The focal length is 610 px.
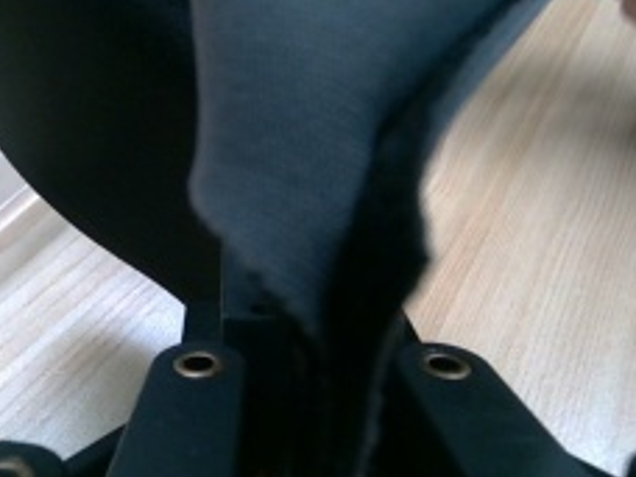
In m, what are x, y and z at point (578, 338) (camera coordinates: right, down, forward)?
(0.104, 0.041, 0.263)

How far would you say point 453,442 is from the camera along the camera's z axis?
6.3cm

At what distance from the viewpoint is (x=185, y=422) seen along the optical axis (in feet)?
0.204

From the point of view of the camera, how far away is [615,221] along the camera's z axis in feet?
1.020

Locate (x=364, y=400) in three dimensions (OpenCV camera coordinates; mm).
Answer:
(5, 20, 78)

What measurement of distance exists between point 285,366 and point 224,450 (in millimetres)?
25

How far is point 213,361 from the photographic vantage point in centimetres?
7.5

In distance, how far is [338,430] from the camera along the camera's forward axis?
3.10 inches

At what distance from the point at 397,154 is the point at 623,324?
234 millimetres

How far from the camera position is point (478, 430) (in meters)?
0.066

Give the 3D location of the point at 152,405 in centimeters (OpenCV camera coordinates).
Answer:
(-1.8, 1.8, 6.4)

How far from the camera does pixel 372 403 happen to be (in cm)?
7.8

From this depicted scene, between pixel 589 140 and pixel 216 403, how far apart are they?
1.089 ft

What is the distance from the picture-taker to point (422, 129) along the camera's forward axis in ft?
0.238

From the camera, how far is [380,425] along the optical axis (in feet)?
0.261
